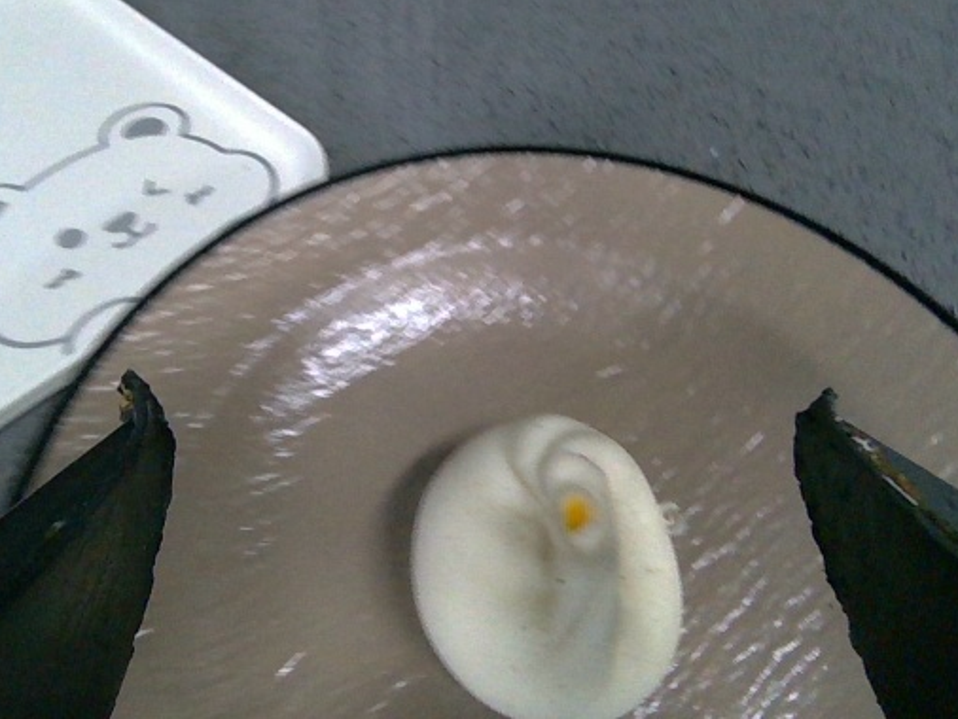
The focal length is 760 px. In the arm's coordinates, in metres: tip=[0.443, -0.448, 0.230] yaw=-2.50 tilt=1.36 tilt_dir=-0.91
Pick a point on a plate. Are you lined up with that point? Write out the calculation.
Plate: at (417, 303)
Going straight down, the gripper lands at: (476, 612)
Gap right in the picture ≈ -0.011 m
Gap up in the picture ≈ 0.089 m
Picture right, in the arm's axes = (cos(yaw), sin(yaw)) = (cos(-2.50), sin(-2.50)) = (-0.801, -0.598)
Picture up, in the arm's axes = (-sin(yaw), cos(yaw)) = (0.598, -0.801)
Move = gap right × picture right + gap up × picture up = -0.011 × (-0.801, -0.598) + 0.089 × (0.598, -0.801) = (0.062, -0.065) m
Target = tip + move = (0.443, -0.448) + (0.062, -0.065) = (0.505, -0.513) m
Length of the move = √(0.062² + (-0.065)²) = 0.090 m
Lined up (within 0.02 m)? 0.090 ≥ 0.02, so no
